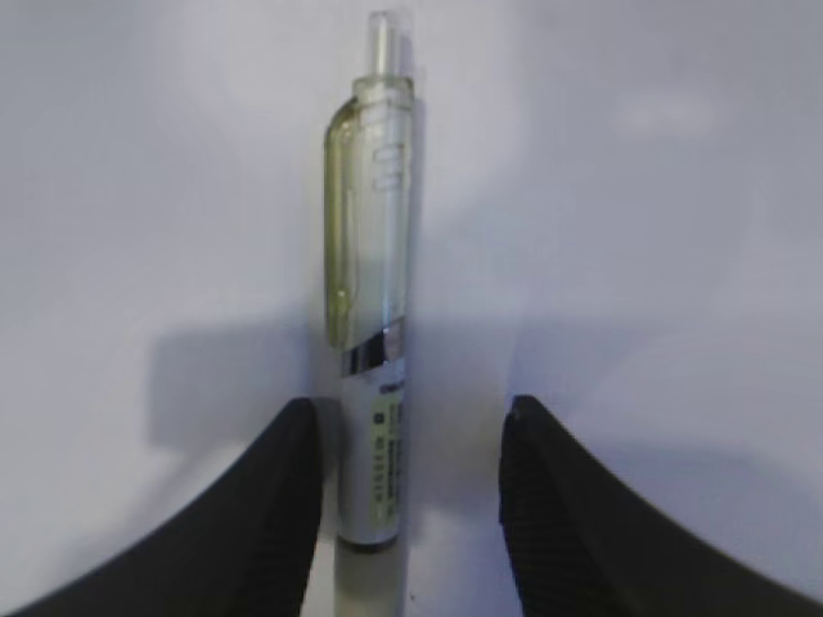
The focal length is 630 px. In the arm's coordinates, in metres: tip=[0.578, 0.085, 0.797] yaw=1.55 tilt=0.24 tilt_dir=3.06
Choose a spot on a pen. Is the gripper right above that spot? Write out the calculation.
Pen: pixel (370, 323)
Spot straight below the gripper: (407, 416)
Gap right in the picture ≈ -0.006 m
Gap up in the picture ≈ 0.019 m
Picture right, in the arm's axes = (cos(yaw), sin(yaw)) = (cos(1.55), sin(1.55)) = (0.021, 1.000)
Picture up, in the arm's axes = (-sin(yaw), cos(yaw)) = (-1.000, 0.021)
Move = gap right * picture right + gap up * picture up = -0.006 * (0.021, 1.000) + 0.019 * (-1.000, 0.021) = (-0.019, -0.006) m
Target = tip + move = (0.578, 0.085) + (-0.019, -0.006) = (0.559, 0.079) m
Distance to move = sqrt((-0.019)^2 + (-0.006)^2) = 0.01992 m
Lined up (within 0.02 m)? 0.01992 < 0.02, so yes
